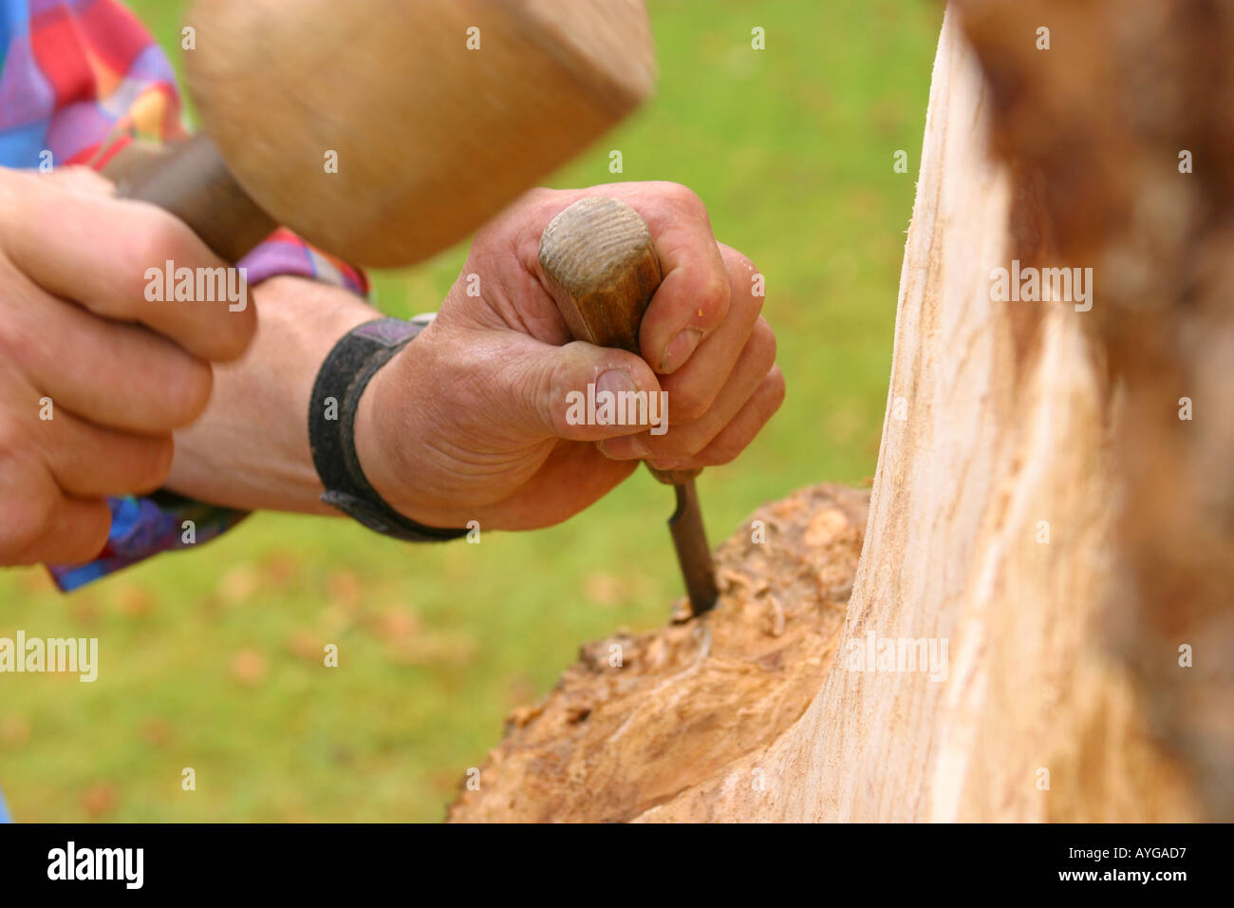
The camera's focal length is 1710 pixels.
1. Distance of the chisel at (609, 315) from the lens? Answer in mm.
439 mm
